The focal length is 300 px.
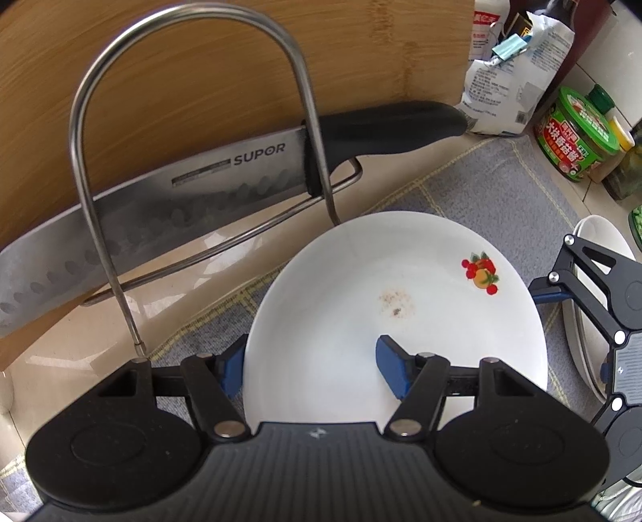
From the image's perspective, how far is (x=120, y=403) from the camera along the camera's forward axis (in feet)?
0.197

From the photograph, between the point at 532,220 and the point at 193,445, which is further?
the point at 532,220

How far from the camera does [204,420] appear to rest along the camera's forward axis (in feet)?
0.202

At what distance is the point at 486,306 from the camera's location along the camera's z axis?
16.1 cm

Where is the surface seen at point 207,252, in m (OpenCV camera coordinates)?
(-0.056, -0.009, 0.146)

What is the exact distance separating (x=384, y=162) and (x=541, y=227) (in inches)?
6.40

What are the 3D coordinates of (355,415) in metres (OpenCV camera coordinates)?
(0.019, 0.074, 0.138)

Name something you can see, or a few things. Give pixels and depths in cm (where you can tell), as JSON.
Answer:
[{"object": "SUPOR knife", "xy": [168, 200], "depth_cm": 9.8}, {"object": "wooden cutting board", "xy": [200, 72], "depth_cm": 7.9}, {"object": "green-lidded jar", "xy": [578, 136]}, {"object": "wire rack", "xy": [192, 133]}]

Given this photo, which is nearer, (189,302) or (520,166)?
(189,302)

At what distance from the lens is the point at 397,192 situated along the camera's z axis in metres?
0.201

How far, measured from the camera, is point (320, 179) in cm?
13.3

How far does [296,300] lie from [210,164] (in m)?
0.076

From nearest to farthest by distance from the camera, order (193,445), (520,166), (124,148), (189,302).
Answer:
1. (193,445)
2. (124,148)
3. (189,302)
4. (520,166)

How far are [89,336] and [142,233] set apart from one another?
10.9cm

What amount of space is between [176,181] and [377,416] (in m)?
0.140

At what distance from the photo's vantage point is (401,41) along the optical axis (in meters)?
0.118

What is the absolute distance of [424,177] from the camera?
21.3 cm

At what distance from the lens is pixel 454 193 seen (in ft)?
0.706
